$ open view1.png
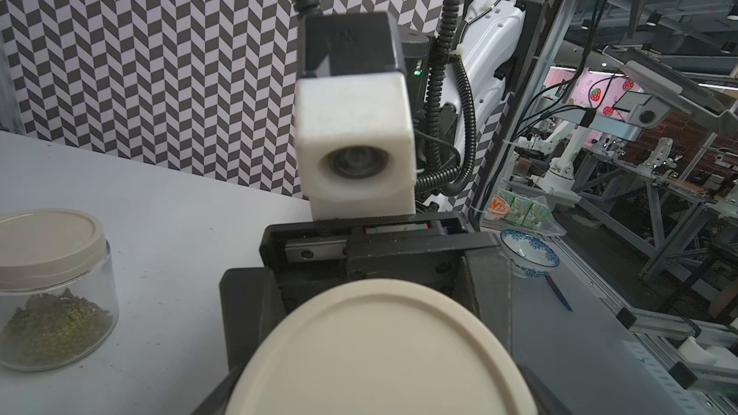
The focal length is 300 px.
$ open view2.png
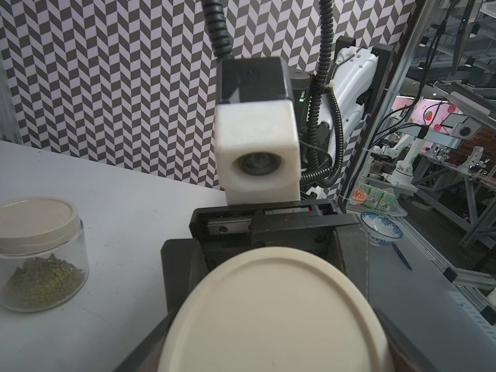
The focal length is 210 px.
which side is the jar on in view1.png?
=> left
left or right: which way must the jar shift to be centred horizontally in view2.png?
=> right
